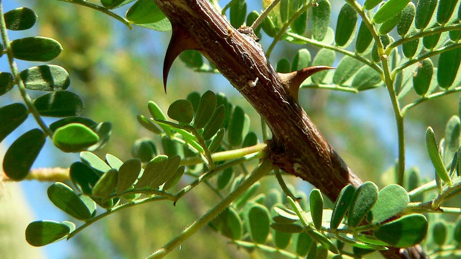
### To grasp the green stem at pixel [214, 210], what opening width is needed?
0.001 m

